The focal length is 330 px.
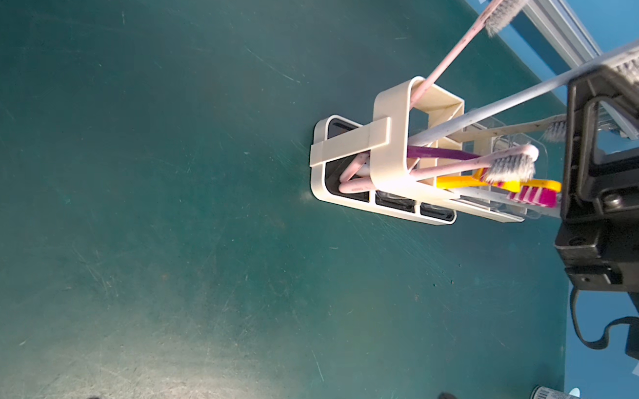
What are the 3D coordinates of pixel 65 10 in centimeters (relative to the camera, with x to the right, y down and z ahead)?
(-17.7, -12.3, 20.9)

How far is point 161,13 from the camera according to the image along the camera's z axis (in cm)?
25.1

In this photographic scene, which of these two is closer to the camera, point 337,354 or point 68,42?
point 68,42

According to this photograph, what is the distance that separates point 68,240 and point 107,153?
0.207 feet

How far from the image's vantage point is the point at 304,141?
0.334 m

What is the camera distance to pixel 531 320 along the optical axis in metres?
0.611

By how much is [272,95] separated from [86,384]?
0.266m

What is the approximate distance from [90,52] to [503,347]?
2.092ft

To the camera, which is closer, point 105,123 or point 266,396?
point 105,123

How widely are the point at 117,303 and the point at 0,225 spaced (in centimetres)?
8.7

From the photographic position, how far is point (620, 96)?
0.180 m

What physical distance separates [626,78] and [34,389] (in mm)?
366

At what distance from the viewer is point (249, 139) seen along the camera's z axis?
29.5cm

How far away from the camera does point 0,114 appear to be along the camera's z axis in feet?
0.595

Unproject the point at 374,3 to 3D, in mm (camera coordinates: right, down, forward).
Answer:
(59, -214, 412)

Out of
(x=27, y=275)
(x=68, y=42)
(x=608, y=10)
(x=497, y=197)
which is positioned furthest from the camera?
(x=608, y=10)

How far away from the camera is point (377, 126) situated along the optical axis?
0.267 meters

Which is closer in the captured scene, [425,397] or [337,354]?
[337,354]

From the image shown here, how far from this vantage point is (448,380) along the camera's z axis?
457 millimetres

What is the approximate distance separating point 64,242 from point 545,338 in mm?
744

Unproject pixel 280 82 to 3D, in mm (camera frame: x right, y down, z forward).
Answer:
(-40, -105, 320)

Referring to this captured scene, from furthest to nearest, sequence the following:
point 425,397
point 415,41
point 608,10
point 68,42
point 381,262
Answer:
point 608,10
point 415,41
point 425,397
point 381,262
point 68,42

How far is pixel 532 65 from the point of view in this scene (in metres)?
0.659
